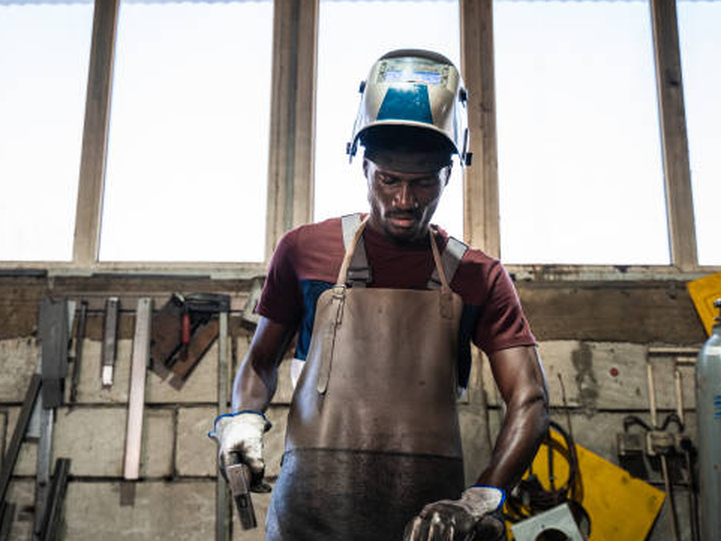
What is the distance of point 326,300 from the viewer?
6.73ft

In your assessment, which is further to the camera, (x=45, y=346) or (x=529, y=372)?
(x=45, y=346)

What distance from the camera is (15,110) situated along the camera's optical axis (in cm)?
374

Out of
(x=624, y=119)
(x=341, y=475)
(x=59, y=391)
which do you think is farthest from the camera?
(x=624, y=119)

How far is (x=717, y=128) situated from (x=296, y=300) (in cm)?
268

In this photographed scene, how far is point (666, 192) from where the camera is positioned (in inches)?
144

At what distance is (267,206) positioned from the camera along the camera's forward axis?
11.7 ft

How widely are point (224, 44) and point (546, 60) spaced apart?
1699mm

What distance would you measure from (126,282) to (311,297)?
1592 millimetres

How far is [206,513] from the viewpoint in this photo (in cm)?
311

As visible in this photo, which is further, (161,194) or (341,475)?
(161,194)

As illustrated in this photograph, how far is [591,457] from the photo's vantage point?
3.15 metres

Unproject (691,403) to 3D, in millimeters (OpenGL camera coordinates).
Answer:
(1474, -594, -3248)

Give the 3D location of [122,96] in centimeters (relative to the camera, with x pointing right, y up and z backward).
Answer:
(-124, 91, -374)

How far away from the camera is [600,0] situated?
393cm

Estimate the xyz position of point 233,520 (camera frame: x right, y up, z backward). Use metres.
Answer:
(-0.55, -1.08, -3.11)

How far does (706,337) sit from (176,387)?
242cm

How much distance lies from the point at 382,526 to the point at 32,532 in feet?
6.45

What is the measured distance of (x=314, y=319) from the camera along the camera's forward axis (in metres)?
2.08

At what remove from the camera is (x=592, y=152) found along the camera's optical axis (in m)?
3.71

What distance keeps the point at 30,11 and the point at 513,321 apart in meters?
3.28

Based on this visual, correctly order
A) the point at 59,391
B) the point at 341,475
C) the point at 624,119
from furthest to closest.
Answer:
the point at 624,119 → the point at 59,391 → the point at 341,475
